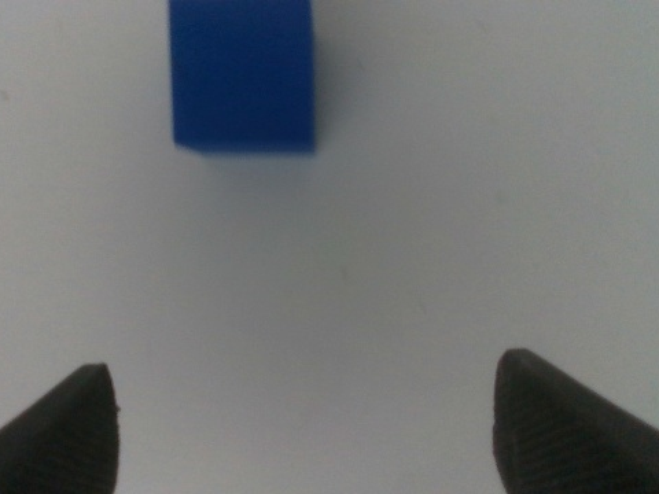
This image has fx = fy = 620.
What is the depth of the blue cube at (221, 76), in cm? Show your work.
Real size ≈ 4.7 cm
Opposite edges: (172, 76), (312, 76)
Size in the image = 312 - 172 = 140 px
Depth = focal length × real size / size in the image = 620 × 4.7 / 140 = 20.8 cm
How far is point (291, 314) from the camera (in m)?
0.266
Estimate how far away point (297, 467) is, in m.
0.269
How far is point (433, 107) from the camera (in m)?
0.258
